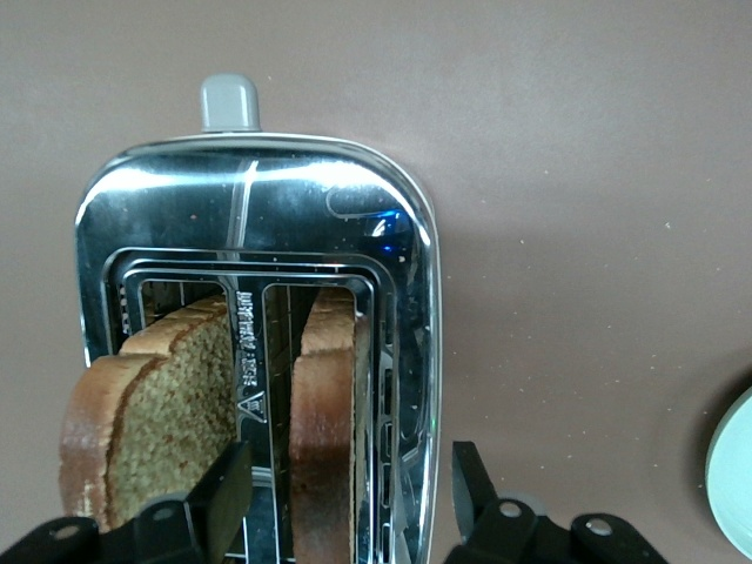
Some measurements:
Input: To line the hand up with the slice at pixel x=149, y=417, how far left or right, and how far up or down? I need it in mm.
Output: left: 75 mm, up: 14 mm
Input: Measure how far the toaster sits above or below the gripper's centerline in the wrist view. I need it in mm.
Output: up: 88 mm
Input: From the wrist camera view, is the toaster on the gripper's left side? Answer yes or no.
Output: yes
